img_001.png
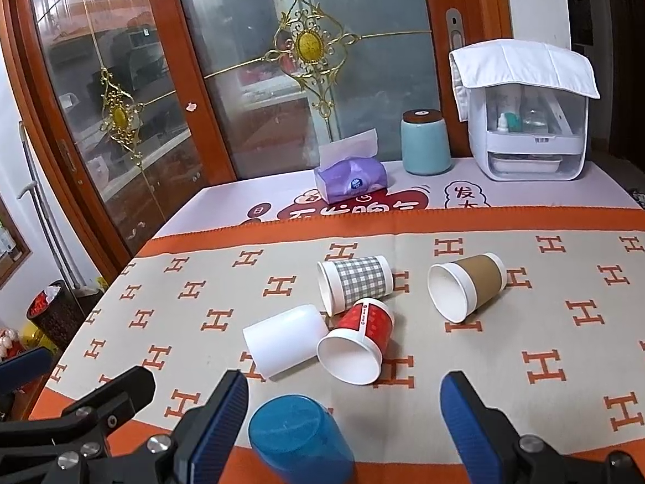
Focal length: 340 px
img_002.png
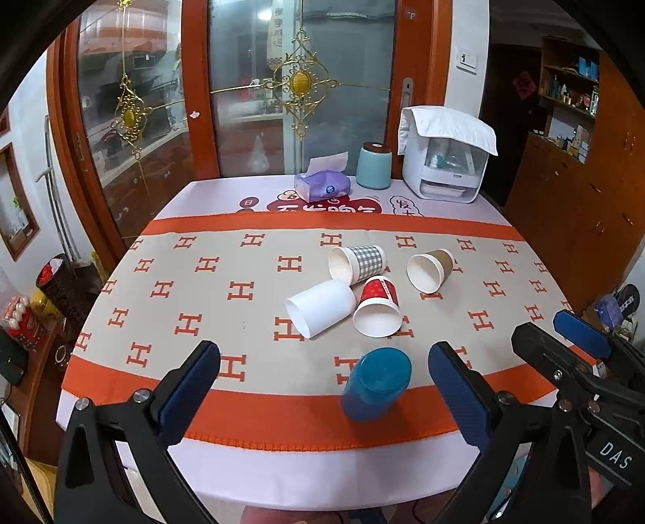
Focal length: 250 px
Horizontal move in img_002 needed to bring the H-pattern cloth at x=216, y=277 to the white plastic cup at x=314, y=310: right.
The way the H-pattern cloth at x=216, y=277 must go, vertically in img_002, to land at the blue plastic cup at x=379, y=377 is down.
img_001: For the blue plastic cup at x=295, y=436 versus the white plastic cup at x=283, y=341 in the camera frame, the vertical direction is down.
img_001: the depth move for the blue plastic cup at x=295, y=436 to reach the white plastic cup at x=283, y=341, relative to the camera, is farther
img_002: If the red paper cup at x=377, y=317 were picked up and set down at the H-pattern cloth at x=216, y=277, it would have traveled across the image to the left.
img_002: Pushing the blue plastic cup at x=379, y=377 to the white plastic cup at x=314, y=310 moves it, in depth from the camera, farther
